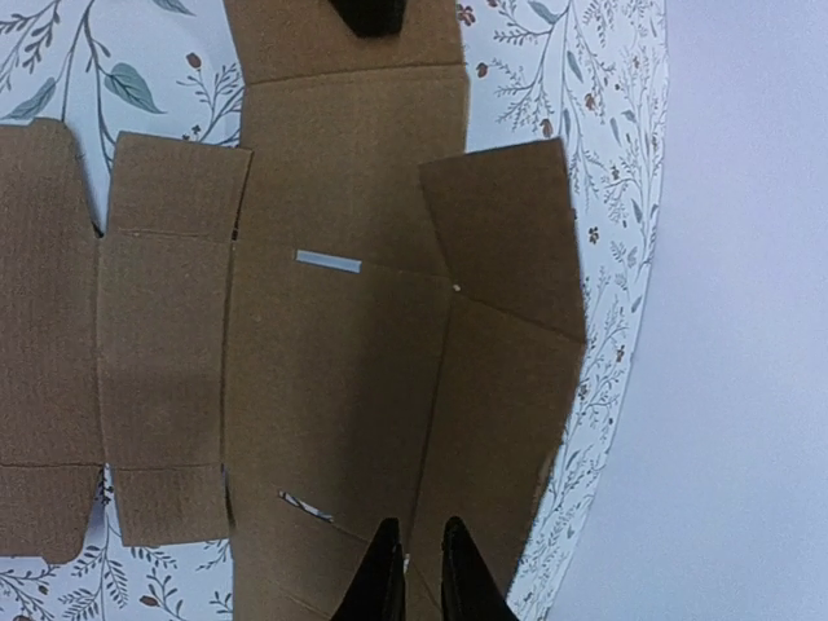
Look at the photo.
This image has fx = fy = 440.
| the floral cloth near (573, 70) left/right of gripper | Right |
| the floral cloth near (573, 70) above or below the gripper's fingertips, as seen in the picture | Above |
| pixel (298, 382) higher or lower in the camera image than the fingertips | Higher |
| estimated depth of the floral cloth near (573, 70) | 31.3 cm |
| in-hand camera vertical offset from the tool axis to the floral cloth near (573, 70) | 13.5 cm up |
